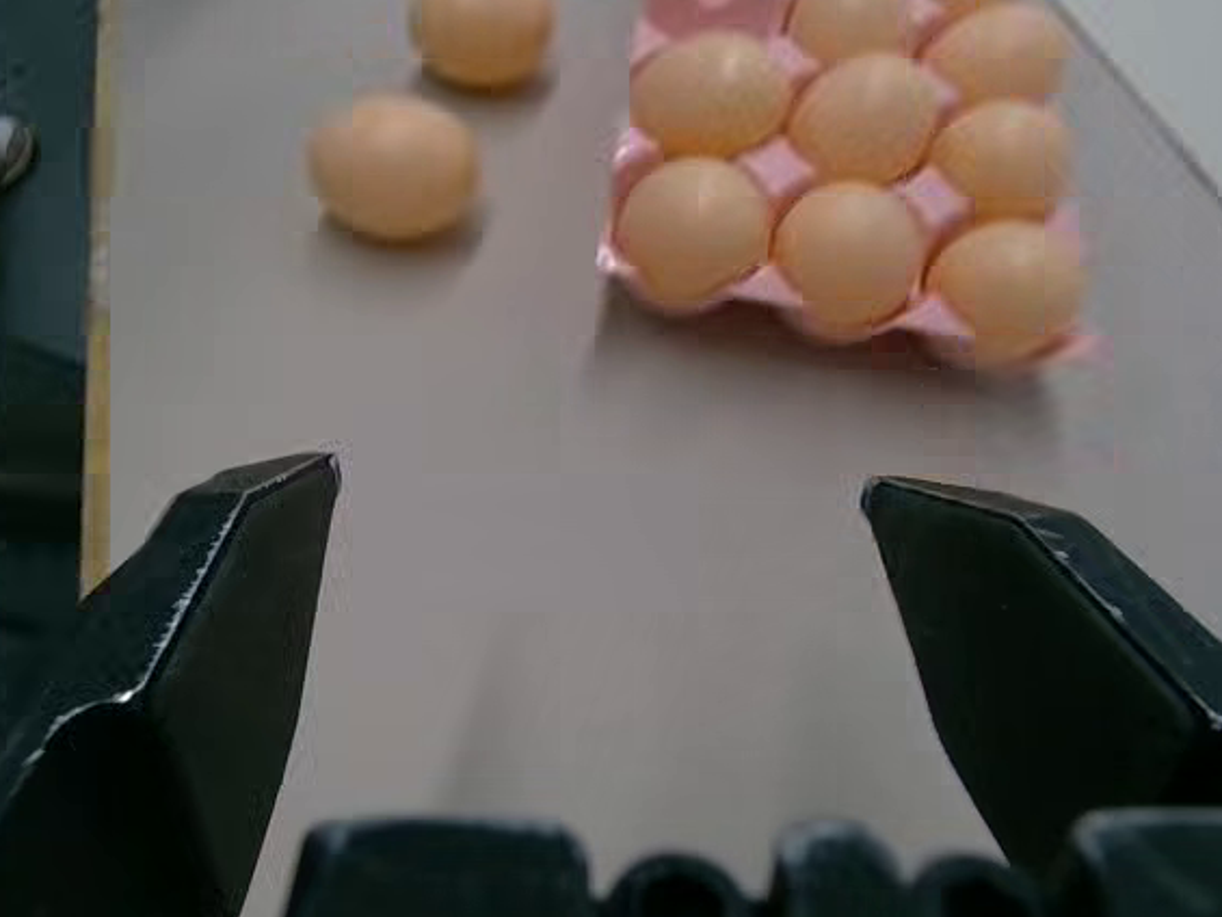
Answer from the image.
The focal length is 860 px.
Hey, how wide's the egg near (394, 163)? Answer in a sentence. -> The width across the egg near (394, 163) works out to 0.047 meters.
